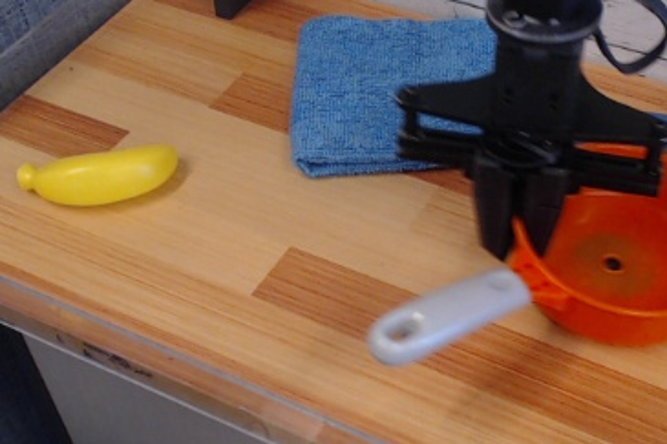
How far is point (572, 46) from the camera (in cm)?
37.8
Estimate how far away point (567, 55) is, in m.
0.38
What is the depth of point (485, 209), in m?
0.43
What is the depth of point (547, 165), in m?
0.42
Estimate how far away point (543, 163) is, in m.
0.42
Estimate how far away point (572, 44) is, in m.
0.37
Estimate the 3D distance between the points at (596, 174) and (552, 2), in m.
0.08
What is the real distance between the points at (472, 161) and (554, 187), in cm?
3.2
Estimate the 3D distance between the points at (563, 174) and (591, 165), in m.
0.01
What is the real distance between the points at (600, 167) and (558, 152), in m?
0.02
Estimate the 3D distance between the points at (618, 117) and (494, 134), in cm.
4.6
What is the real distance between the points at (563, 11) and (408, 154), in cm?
9.4
